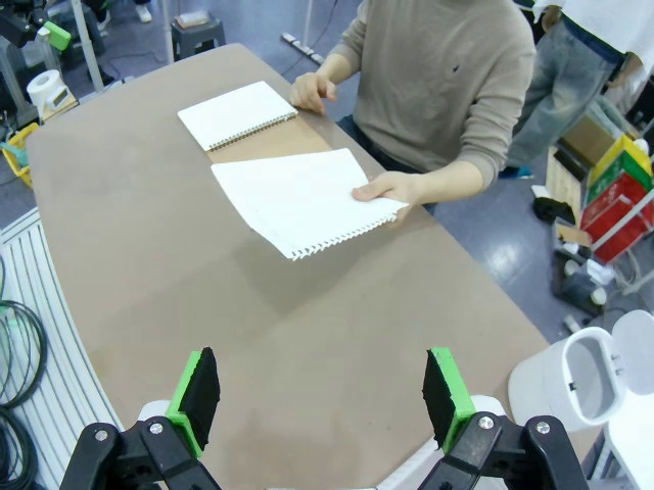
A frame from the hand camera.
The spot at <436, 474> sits 7.5cm from the camera.
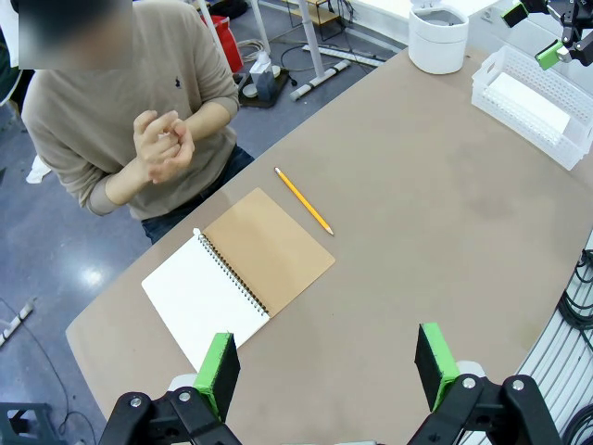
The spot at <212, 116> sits 70.4cm from the camera.
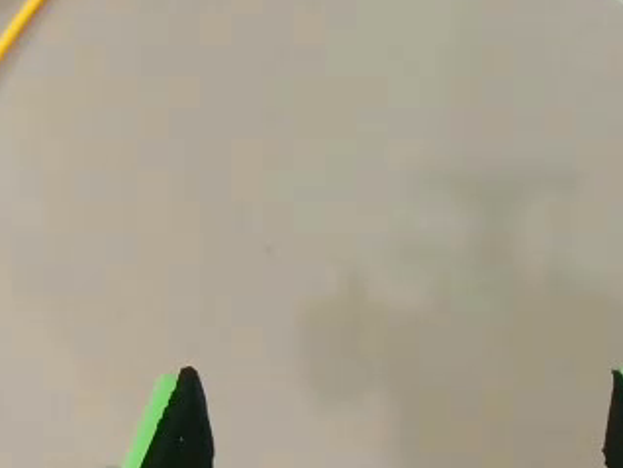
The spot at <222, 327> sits 36.6cm from the camera.
